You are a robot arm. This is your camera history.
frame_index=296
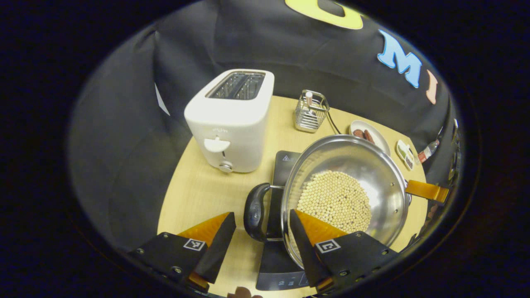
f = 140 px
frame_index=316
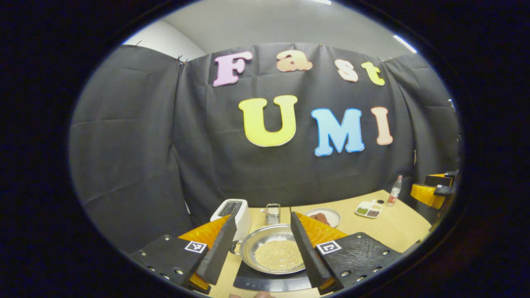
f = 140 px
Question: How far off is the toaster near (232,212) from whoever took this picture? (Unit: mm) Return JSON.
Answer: {"estimate_mm": 543}

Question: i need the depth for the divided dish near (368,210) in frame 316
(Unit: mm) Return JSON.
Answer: {"estimate_mm": 542}

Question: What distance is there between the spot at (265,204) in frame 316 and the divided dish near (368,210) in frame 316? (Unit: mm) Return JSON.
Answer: {"estimate_mm": 695}

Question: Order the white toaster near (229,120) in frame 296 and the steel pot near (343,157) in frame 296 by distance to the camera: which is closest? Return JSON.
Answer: {"estimate": "white toaster"}

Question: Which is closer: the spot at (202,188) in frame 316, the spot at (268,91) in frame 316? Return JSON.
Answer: {"estimate": "spot at (268,91) in frame 316"}

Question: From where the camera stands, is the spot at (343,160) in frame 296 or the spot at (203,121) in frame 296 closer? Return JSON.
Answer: {"estimate": "spot at (203,121) in frame 296"}

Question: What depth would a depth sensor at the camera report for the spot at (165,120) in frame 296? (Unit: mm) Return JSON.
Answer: {"estimate_mm": 499}

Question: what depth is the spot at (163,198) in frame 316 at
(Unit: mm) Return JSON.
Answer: {"estimate_mm": 595}

